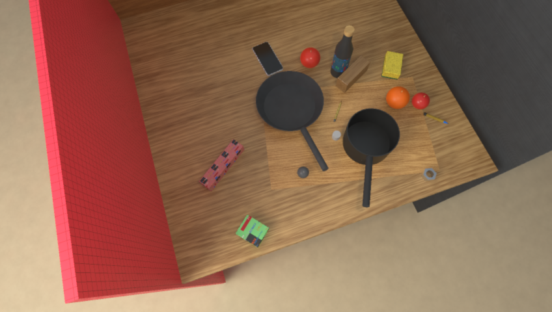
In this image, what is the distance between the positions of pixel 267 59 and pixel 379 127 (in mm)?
491

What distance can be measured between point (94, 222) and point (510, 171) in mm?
2184

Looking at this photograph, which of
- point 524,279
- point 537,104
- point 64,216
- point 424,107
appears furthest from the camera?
point 524,279

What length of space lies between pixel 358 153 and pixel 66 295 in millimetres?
842

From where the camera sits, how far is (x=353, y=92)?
1241mm

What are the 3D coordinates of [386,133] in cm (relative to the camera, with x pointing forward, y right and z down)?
(117.6, 38.7, -7.8)

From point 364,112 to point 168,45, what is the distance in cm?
80.3

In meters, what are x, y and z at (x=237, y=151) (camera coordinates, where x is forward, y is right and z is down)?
(1.129, -0.130, -0.014)

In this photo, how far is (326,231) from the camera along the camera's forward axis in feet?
3.526

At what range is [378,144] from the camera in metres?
1.166

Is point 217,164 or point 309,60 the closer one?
point 217,164

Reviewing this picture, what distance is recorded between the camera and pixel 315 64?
4.065 feet

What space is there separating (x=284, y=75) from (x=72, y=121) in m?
0.746

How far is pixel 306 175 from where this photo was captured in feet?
3.625

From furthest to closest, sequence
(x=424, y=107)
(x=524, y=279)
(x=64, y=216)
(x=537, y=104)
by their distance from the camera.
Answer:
1. (x=524, y=279)
2. (x=424, y=107)
3. (x=537, y=104)
4. (x=64, y=216)

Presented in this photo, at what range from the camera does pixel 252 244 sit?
1.053 meters

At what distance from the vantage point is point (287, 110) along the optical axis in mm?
1217

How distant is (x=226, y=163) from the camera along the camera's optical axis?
1.116 meters

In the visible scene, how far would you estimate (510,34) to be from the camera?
967 millimetres

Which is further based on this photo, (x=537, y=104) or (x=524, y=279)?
(x=524, y=279)

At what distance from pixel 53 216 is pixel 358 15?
195.2 cm

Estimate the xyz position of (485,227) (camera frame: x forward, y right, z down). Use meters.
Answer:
(1.875, 1.169, 0.397)
